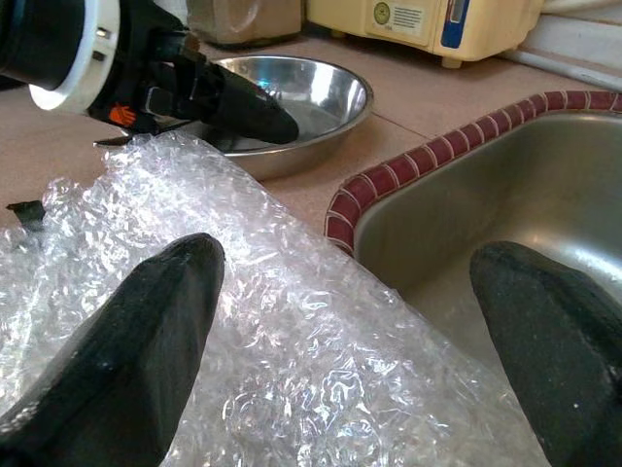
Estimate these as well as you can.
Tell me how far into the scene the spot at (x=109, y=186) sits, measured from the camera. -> 16.6cm
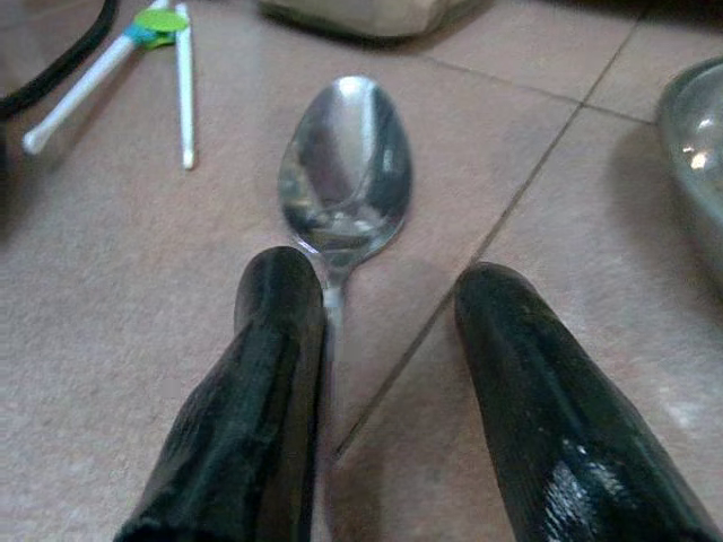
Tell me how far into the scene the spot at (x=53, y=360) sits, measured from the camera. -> 10.9cm
